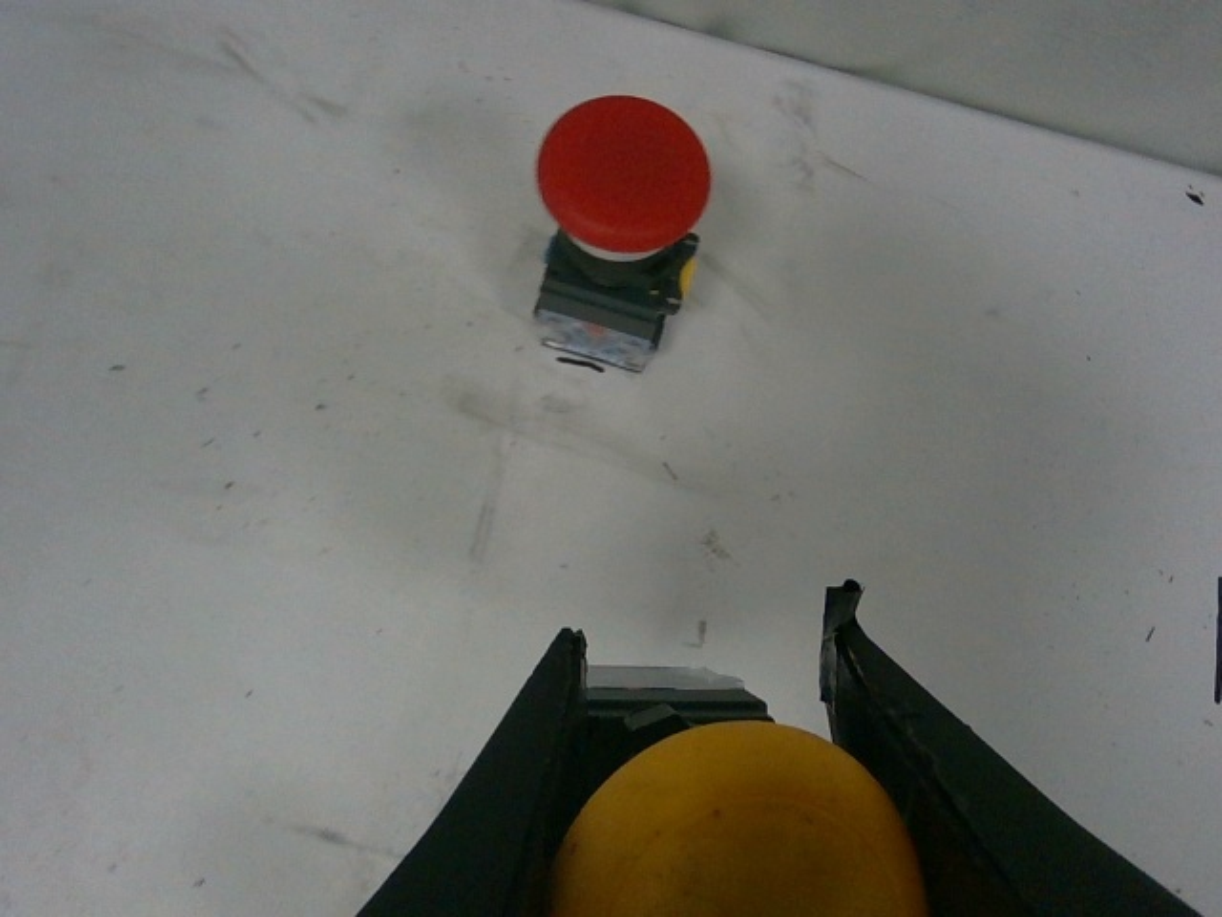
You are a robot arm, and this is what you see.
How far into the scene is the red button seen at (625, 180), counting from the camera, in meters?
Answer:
0.166
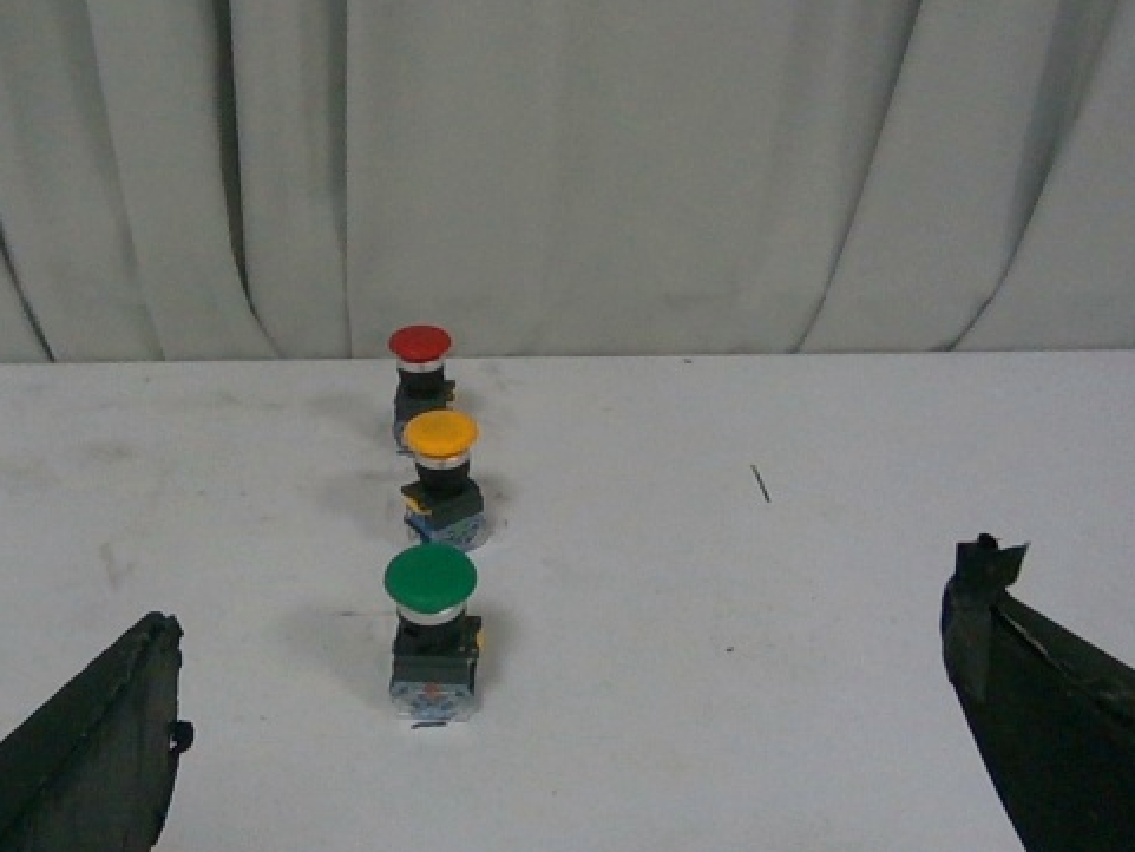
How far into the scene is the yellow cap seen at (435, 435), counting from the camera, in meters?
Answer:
0.484
